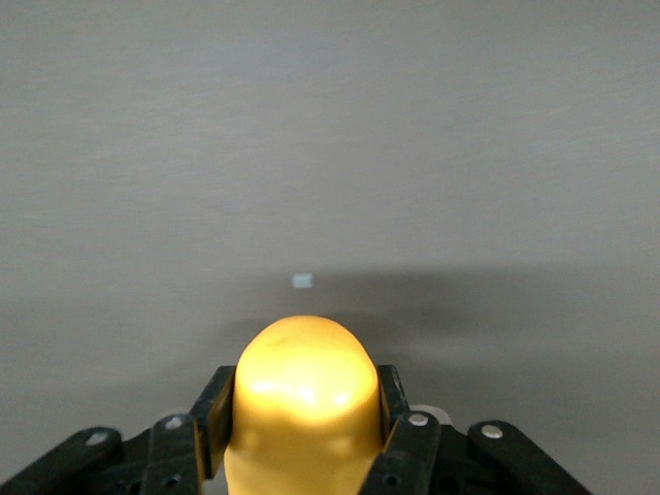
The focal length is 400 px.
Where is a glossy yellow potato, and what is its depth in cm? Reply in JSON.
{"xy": [305, 430], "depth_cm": 12.4}
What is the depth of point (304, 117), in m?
0.176
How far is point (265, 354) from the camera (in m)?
0.136
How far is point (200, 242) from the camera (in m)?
0.178
